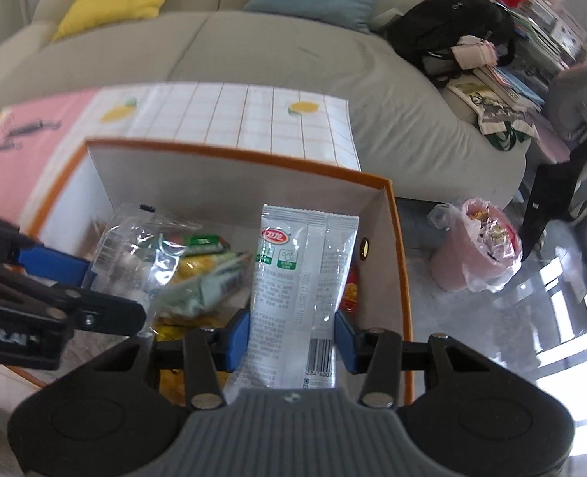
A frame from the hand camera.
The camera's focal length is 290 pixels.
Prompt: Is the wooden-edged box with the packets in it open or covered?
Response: open

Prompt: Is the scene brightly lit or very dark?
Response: brightly lit

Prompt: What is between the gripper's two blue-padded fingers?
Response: a silver-white packet

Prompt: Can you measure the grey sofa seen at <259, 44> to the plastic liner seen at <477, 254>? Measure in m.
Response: Around 0.745 m.

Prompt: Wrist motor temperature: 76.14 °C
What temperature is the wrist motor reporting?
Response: The wrist motor is reporting 76.14 °C.

